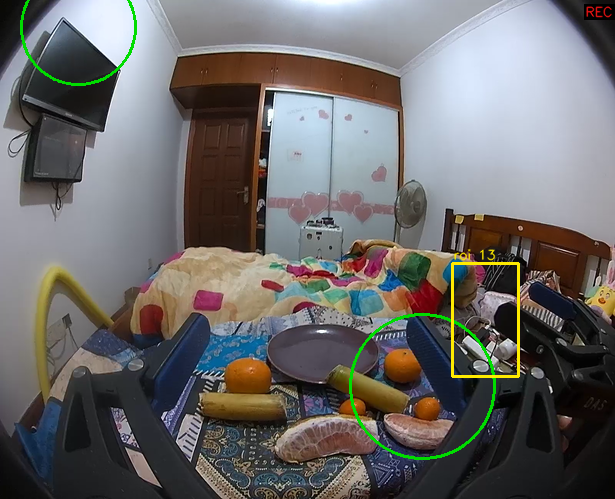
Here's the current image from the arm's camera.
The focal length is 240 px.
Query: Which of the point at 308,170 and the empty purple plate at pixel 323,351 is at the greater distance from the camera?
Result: The point at 308,170 is more distant.
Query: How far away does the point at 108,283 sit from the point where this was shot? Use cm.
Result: Depth: 115 cm.
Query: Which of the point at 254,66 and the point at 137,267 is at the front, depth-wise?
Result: It's the point at 137,267.
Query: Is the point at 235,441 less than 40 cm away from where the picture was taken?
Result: yes
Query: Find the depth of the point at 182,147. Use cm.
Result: Roughly 245 cm from the viewpoint.
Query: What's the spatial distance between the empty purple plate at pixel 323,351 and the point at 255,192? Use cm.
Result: About 194 cm, straight-line.
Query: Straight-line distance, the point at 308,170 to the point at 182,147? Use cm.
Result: The distance is about 166 cm.
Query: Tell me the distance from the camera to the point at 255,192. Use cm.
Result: About 213 cm.
